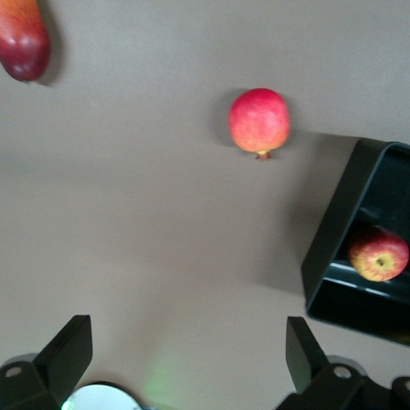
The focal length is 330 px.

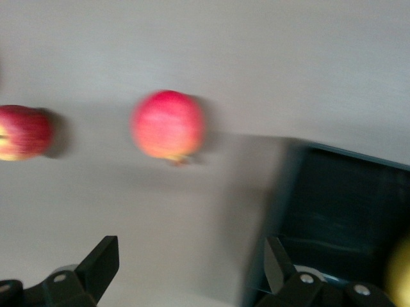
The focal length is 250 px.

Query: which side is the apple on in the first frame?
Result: right
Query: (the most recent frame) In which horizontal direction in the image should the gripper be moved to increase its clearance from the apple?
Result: right
